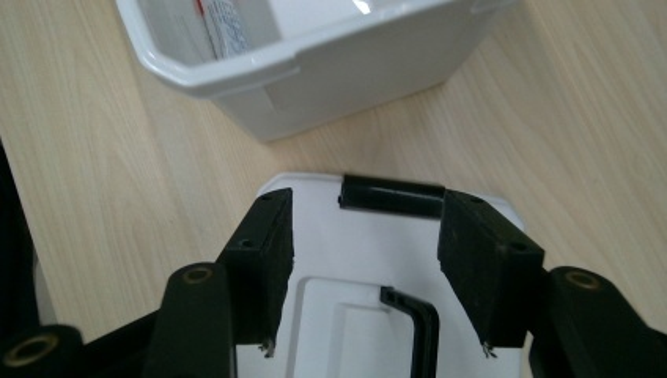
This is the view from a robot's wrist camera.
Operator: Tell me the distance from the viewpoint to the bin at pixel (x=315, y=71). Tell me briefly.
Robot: Looks like 14.2 centimetres.
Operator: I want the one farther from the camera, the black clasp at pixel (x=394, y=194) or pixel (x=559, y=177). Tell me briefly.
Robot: Pixel (x=559, y=177), by depth.
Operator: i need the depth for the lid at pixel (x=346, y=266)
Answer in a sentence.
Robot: The lid at pixel (x=346, y=266) sits about 23.2 centimetres away.
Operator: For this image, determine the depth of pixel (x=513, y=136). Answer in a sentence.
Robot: Pixel (x=513, y=136) sits about 25.2 centimetres away.
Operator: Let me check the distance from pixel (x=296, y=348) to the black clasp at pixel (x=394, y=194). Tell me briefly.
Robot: Close to 12.4 centimetres.
